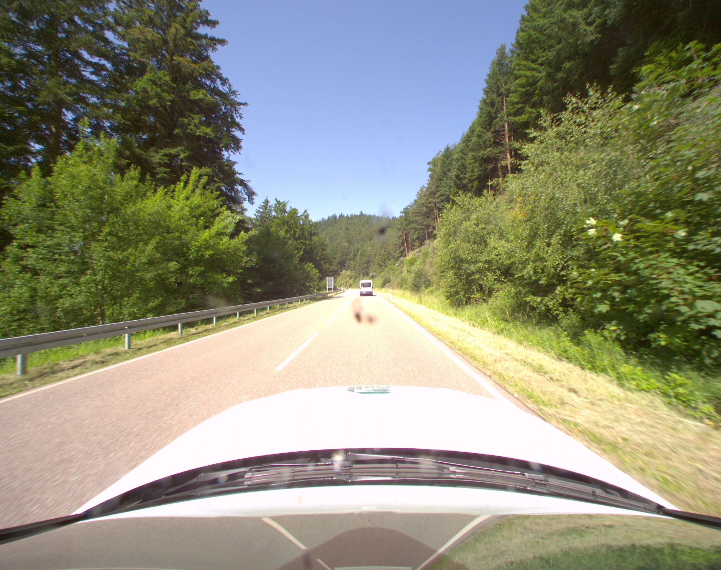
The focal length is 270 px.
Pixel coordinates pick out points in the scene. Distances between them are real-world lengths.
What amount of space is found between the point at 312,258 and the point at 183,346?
6904 centimetres

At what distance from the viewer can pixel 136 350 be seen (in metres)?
6.87

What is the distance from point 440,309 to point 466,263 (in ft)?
9.40

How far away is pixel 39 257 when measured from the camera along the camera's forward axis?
918cm

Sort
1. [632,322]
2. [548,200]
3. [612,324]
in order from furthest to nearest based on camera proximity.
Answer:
1. [548,200]
2. [632,322]
3. [612,324]

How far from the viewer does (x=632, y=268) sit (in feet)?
15.2

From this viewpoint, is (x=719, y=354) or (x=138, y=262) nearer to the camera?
(x=719, y=354)

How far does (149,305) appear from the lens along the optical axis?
34.9ft

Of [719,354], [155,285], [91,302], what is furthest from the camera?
[155,285]

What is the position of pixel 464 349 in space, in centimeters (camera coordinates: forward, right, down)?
(632, 231, 153)

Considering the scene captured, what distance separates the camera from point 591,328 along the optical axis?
627 cm

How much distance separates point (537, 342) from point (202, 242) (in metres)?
15.5

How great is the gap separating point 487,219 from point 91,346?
16.2m

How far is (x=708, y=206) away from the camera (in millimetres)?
4430

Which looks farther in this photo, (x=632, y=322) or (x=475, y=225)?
(x=475, y=225)

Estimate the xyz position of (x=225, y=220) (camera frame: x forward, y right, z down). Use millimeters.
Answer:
(15993, -8296, -3675)

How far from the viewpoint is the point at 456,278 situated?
46.5 feet

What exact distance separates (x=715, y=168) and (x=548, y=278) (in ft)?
11.7

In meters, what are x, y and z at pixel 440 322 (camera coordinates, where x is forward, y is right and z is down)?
(10.55, 2.93, 1.51)

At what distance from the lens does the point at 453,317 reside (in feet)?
40.8

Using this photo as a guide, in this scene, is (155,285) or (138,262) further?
(155,285)

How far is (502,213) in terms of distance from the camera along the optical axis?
41.7ft

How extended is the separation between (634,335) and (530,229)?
388cm
